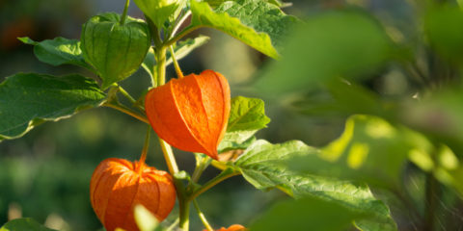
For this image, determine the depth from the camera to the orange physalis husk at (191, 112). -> roughly 19.5 inches
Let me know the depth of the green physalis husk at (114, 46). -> roughly 18.5 inches
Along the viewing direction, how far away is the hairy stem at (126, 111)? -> roughly 20.4 inches
